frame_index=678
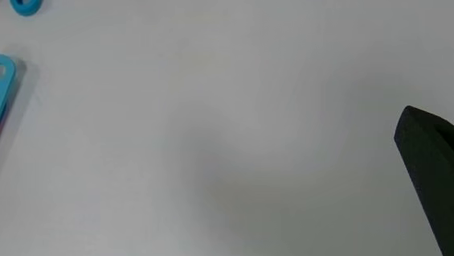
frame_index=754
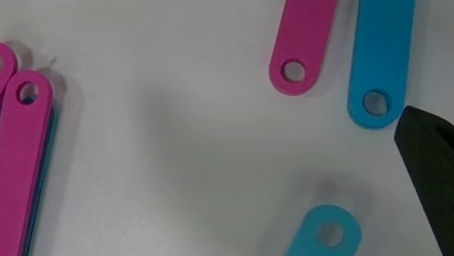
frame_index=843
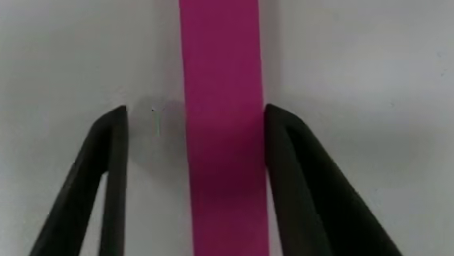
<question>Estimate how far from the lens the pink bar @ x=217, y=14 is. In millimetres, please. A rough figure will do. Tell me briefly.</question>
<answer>Estimated at 117 millimetres.</answer>
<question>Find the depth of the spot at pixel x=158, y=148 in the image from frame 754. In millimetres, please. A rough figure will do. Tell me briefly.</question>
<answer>205 millimetres or so.</answer>
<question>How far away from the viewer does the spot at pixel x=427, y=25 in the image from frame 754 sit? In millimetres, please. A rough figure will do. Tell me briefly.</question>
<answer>201 millimetres.</answer>
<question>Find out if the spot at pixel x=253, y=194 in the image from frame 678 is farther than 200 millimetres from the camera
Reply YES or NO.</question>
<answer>YES.</answer>
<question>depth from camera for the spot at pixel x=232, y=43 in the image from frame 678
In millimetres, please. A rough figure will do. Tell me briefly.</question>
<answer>About 303 millimetres from the camera.</answer>
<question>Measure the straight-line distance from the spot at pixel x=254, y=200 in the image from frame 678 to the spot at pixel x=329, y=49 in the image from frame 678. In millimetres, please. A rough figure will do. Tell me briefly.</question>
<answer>Around 94 millimetres, point to point.</answer>
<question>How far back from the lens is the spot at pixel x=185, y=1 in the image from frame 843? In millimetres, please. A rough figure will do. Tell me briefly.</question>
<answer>That's 116 millimetres.</answer>
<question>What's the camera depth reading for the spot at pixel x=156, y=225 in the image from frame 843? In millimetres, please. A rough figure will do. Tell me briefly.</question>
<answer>Roughly 127 millimetres.</answer>
